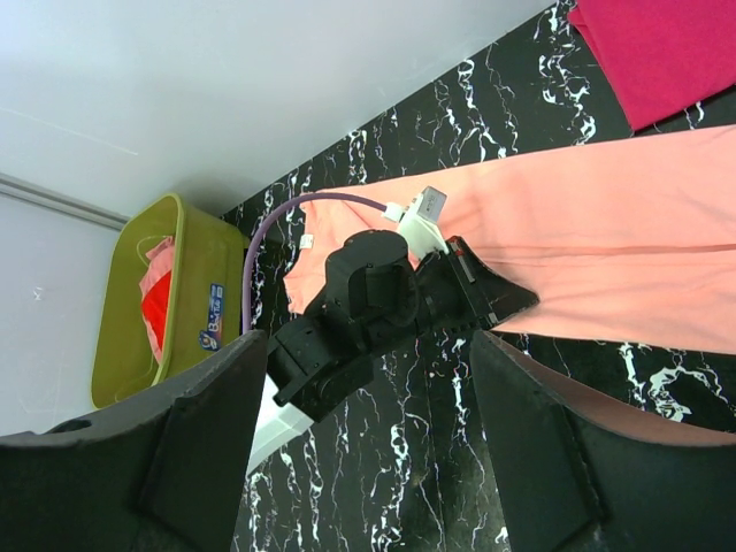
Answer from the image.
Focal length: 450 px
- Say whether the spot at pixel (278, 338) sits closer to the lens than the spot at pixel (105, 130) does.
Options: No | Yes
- Yes
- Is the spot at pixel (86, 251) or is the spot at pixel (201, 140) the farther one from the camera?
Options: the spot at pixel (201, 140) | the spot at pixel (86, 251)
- the spot at pixel (86, 251)
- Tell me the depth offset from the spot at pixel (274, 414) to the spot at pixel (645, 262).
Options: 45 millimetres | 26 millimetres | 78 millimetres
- 78 millimetres
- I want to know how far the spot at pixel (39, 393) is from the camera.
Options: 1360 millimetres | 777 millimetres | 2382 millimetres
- 777 millimetres
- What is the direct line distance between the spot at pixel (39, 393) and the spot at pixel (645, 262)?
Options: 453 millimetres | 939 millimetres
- 939 millimetres
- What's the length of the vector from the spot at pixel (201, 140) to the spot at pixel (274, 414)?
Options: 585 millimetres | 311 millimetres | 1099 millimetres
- 585 millimetres
